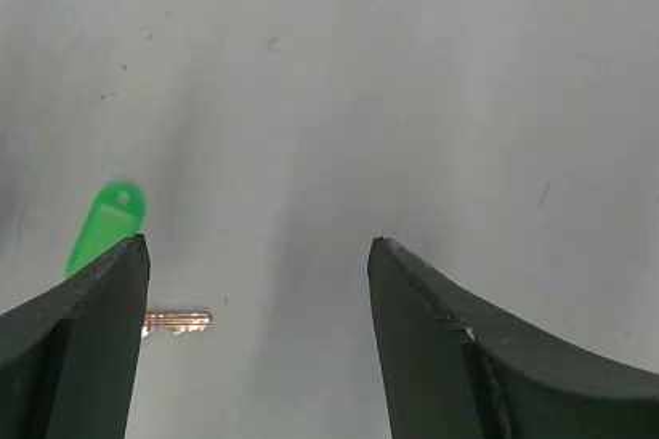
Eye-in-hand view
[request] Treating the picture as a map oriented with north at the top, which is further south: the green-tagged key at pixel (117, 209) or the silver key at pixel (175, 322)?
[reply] the silver key
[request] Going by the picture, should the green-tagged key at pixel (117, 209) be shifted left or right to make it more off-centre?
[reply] left
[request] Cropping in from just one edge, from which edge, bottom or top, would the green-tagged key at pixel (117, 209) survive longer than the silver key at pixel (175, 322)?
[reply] bottom
